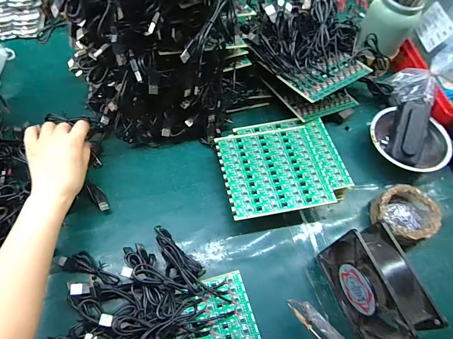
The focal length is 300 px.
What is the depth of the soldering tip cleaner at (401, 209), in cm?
45.9
